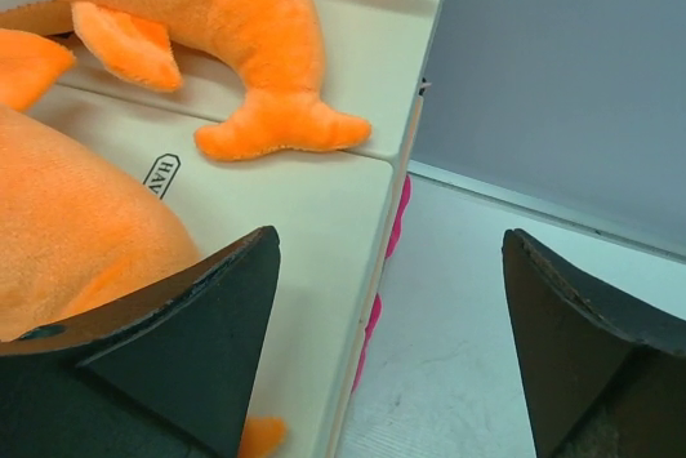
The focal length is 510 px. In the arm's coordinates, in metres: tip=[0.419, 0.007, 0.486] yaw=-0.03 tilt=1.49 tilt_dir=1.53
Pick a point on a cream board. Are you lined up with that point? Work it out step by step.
Cream board: pixel (325, 203)
Going straight down, the gripper lands at: (346, 443)
Error right in the image ~ -0.024 m
Error up in the image ~ 0.031 m
Image right, in the arm's axes = (cos(yaw), sin(yaw)) = (cos(-0.03), sin(-0.03)) = (1.000, -0.030)
Image up, in the arm's axes = (-sin(yaw), cos(yaw)) = (0.030, 1.000)
Move = error right * image right + error up * image up = -0.024 * (1.000, -0.030) + 0.031 * (0.030, 1.000) = (-0.023, 0.032) m
Goal = tip + move = (0.419, 0.007) + (-0.023, 0.032) = (0.396, 0.039) m
Distance to move = sqrt((-0.023)**2 + 0.032**2) = 0.039 m
Lined up (within 0.02 m)? 0.039 >= 0.02, so no
